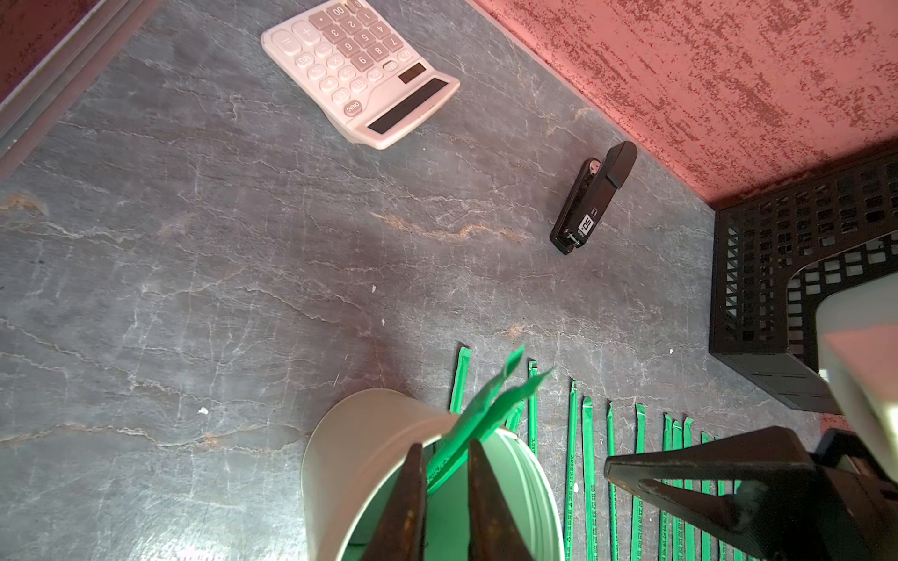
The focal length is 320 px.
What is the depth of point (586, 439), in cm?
35.1
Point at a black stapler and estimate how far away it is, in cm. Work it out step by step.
Pixel: (603, 176)
Edges: (556, 246), (623, 141)
Size in the image = √((623 - 556)² + (246 - 141)²) = 125 px
Real size ≈ 14.8 cm
Depth = focal length × real size / size in the image = 320 × 14.8 / 125 = 37.9 cm
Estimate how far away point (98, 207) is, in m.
0.212
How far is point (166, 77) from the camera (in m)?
0.243
